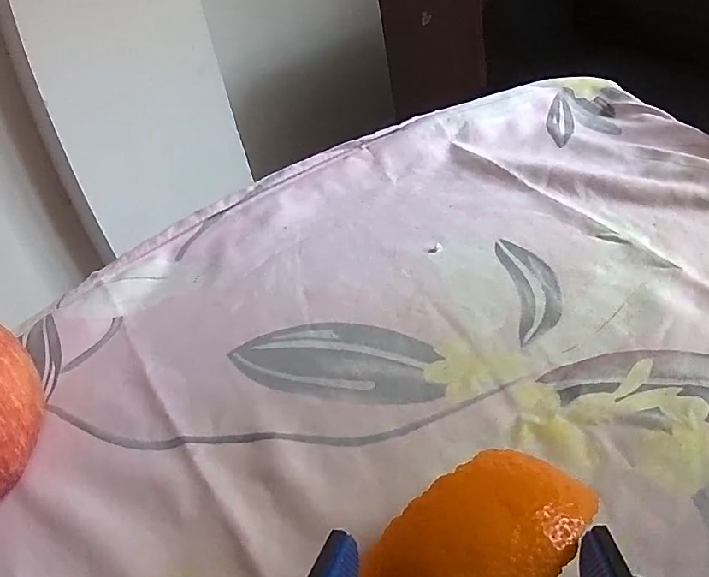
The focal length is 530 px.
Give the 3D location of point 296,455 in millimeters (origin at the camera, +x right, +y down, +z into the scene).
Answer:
(-20, 54, 168)

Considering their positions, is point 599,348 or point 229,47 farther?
point 229,47

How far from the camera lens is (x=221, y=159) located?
33.10 inches

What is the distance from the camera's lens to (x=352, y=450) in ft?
0.539

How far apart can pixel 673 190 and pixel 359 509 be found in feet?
0.740

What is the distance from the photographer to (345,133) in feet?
4.466

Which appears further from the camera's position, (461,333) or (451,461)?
(461,333)

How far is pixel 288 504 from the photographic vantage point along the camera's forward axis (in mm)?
153

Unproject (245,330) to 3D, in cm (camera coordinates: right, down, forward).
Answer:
(-4.7, 1.7, 22.5)

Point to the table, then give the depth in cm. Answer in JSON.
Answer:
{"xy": [561, 307], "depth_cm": 19.4}

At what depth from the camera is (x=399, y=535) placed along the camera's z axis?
0.120 m

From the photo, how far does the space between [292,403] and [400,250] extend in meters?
0.093

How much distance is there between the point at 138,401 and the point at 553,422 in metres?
0.166

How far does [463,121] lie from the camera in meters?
0.314

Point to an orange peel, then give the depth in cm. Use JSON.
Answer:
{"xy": [477, 563], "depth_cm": 10.6}

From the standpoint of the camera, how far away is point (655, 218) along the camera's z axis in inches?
9.10

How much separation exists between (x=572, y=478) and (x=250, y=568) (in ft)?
0.331

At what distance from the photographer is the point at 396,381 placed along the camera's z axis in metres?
0.183

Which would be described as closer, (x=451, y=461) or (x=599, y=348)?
(x=451, y=461)
